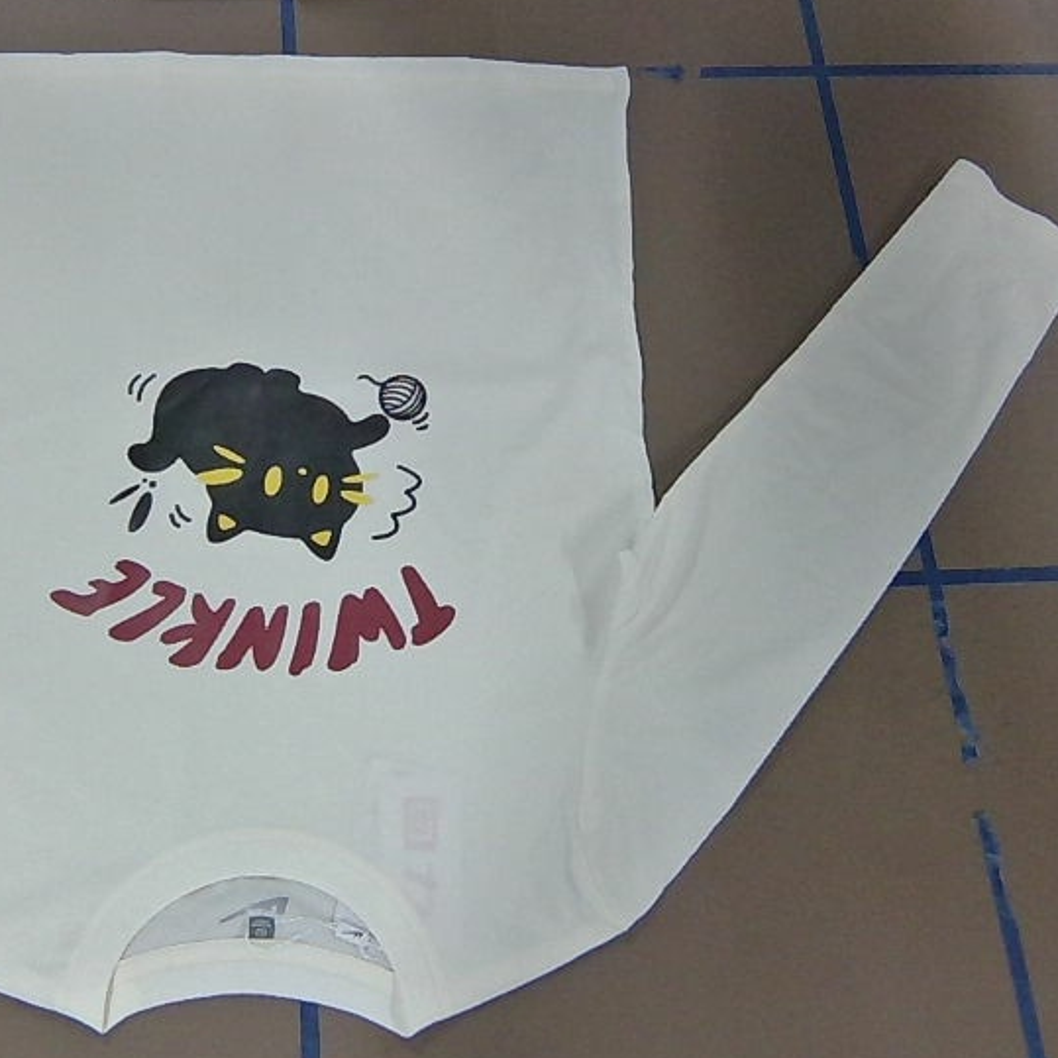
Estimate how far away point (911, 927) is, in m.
0.765
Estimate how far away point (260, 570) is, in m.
0.835
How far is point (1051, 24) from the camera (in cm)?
105.7
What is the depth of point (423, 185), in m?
0.963
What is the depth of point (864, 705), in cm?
81.9
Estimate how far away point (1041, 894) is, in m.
0.779
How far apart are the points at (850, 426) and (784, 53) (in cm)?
31.0
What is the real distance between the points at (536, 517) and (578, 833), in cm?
19.4
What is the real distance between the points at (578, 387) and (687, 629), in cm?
17.1
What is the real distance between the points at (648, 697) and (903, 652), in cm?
16.9
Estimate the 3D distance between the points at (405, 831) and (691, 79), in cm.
58.8
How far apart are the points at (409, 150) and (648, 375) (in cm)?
23.8
